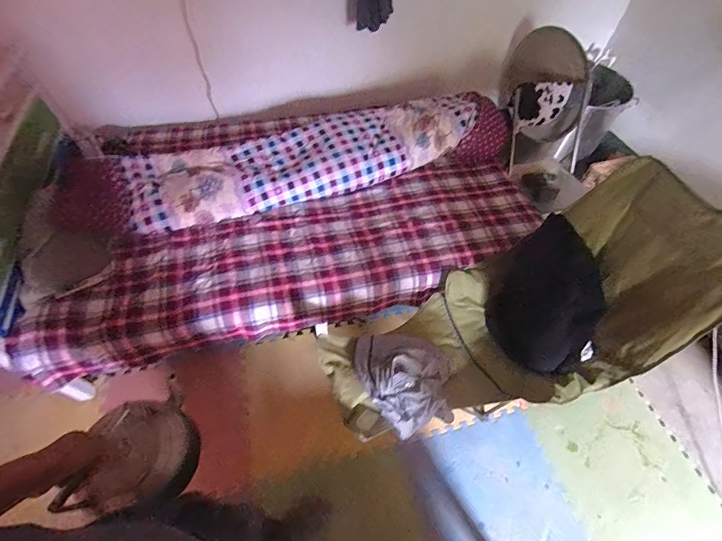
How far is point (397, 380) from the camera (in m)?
0.982
